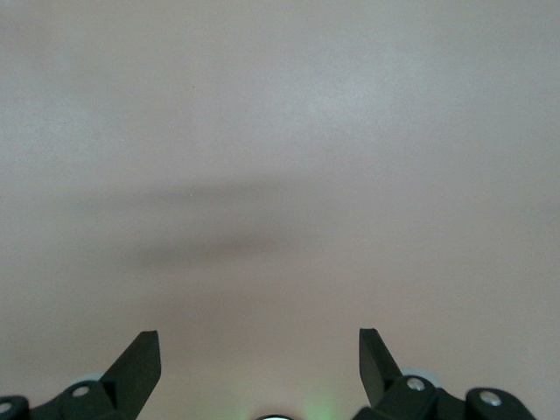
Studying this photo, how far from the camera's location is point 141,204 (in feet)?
2.02

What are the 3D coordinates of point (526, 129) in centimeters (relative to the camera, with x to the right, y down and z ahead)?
(41.7, -13.9, 57.3)

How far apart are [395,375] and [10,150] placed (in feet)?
2.40

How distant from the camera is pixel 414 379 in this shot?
0.10 m

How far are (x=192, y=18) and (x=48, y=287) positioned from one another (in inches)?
22.29

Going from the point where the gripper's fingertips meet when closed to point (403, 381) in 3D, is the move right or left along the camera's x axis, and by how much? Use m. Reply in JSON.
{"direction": "right", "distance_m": 0.049}

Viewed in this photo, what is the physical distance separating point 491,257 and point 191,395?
0.66 m

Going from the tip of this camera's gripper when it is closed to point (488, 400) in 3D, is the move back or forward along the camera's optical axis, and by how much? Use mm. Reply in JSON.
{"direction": "back", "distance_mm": 70}

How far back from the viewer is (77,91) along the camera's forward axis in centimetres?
57.3

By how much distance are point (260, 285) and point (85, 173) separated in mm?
378

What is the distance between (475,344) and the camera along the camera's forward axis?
2.185ft

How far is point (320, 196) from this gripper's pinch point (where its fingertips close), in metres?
0.46

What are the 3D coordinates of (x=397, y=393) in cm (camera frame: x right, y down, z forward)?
(3.5, 5.5, 10.1)

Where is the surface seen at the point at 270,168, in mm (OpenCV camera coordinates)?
(-20, -75, 596)

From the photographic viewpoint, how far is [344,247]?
24.67 inches

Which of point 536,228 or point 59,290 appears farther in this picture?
point 59,290

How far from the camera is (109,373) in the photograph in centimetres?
11.5

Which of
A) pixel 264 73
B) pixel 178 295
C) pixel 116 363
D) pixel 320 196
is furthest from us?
pixel 178 295

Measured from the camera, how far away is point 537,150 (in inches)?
22.85

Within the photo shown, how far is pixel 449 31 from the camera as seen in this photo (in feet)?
1.78

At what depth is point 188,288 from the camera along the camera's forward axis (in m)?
0.65

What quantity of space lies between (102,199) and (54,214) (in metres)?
0.10

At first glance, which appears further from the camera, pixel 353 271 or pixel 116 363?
pixel 353 271

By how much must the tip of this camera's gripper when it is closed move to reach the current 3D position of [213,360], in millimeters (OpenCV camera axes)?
(-129, 242, 520)

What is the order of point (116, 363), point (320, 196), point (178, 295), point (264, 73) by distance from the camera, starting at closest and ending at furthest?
point (116, 363) < point (264, 73) < point (320, 196) < point (178, 295)

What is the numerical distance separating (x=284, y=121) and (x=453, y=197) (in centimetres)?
32.9
